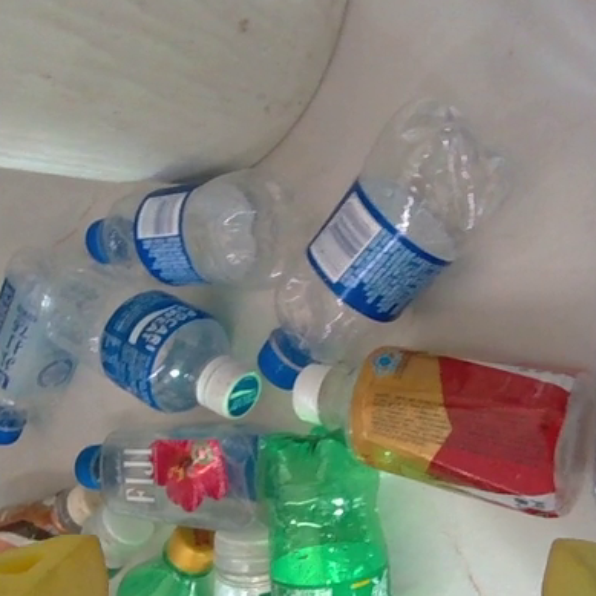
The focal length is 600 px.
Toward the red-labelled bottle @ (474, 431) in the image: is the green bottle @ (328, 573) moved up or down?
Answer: up
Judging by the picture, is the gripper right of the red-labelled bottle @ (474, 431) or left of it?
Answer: left
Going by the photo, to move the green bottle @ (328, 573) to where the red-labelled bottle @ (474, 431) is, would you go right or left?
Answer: right
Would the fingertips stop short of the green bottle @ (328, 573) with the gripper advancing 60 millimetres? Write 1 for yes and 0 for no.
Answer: 1
